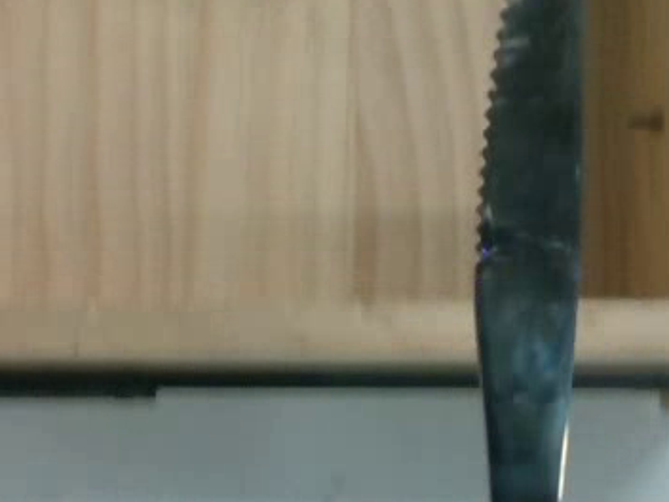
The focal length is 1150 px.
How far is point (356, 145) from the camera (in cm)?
43.8
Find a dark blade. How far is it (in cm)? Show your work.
Location: (527, 278)
Edge pixels: (476, 277), (578, 280)
Size in pixels = √((578 - 476)² + (280 - 277)²) = 102 px
Actual size ≈ 1.5 cm
Depth = focal length × actual size / size in pixels = 1150 × 1.5 / 102 = 16.9 cm
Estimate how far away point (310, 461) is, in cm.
43.7
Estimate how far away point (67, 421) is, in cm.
43.6
